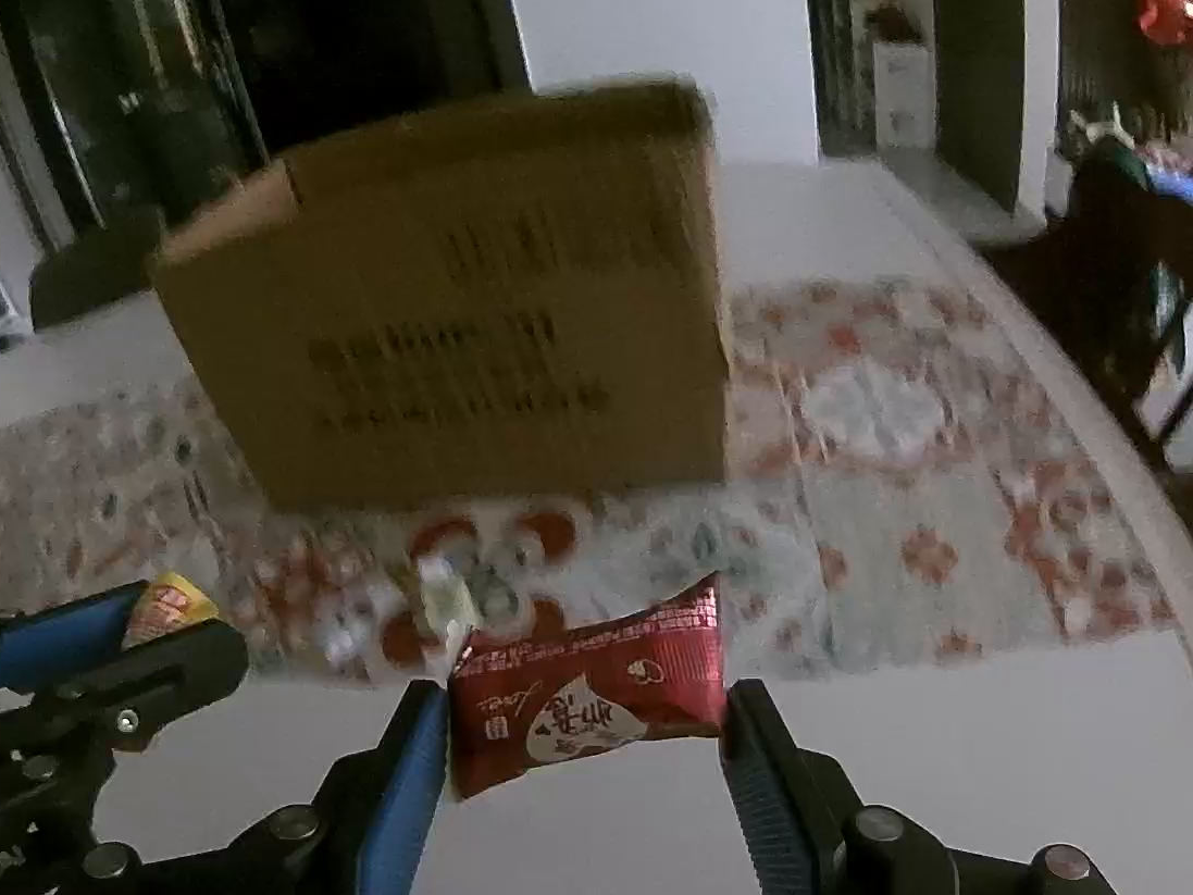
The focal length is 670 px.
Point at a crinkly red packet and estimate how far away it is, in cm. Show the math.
Position in the image: (593, 701)
Endpoints: (571, 629), (602, 753)
Size in pixels = √((602 - 571)² + (753 - 629)²) = 128 px
Actual size ≈ 2.2 cm
Depth = focal length × actual size / size in pixels = 670 × 2.2 / 128 = 11.5 cm
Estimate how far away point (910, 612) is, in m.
0.22
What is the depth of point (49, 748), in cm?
7.9
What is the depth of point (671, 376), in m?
0.24
